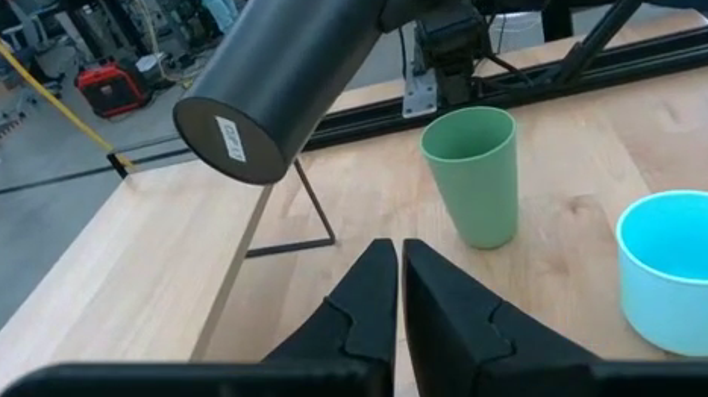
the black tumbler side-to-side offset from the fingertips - 1.5 in left
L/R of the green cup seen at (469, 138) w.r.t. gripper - right
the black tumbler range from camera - 9.3 in
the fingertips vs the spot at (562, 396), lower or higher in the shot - higher
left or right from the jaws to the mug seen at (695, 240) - right
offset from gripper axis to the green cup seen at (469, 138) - 4.0 in right, 2.8 in down
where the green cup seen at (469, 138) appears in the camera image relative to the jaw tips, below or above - above
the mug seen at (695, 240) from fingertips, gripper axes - 9.3 in right, 4.2 in down, 8.7 in forward
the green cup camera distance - 18.8 in
